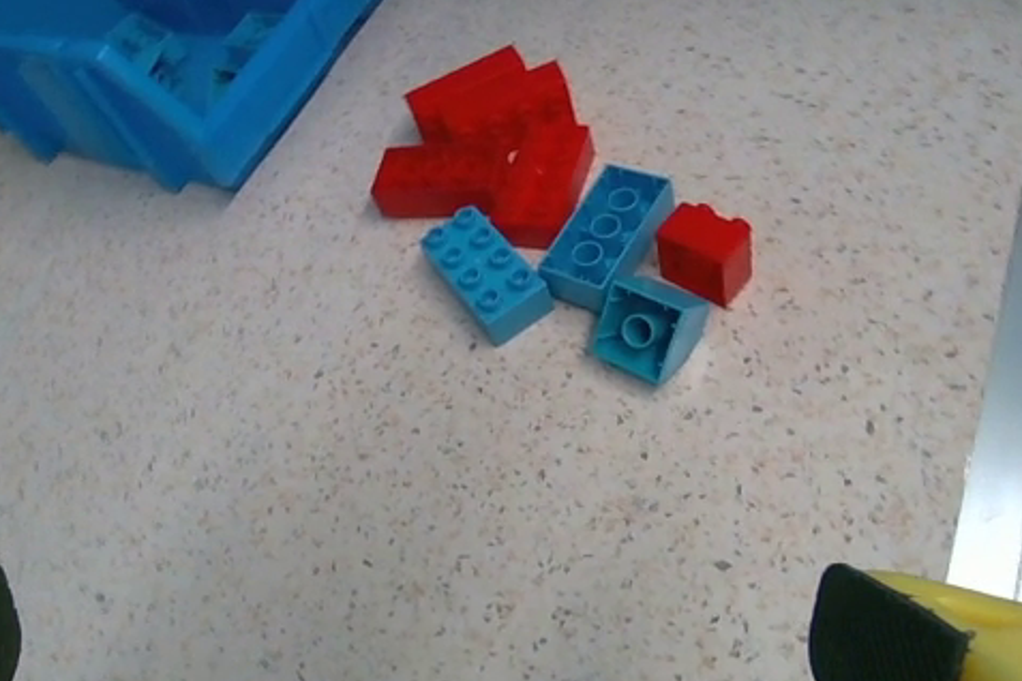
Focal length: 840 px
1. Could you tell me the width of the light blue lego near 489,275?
3.2 cm
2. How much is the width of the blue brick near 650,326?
3.7 cm
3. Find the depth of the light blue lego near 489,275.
36.8 cm
